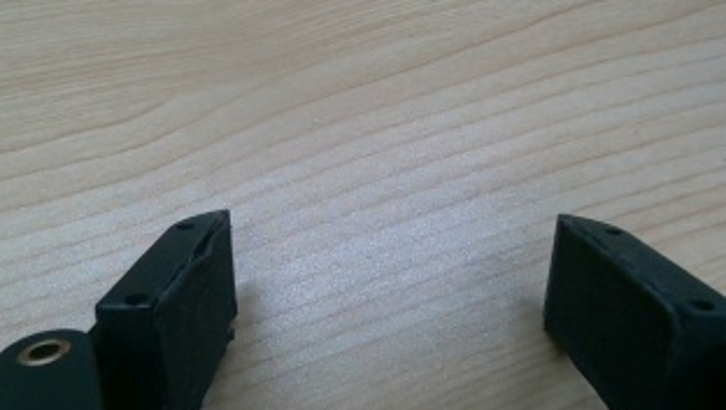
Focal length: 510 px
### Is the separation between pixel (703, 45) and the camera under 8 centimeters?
No

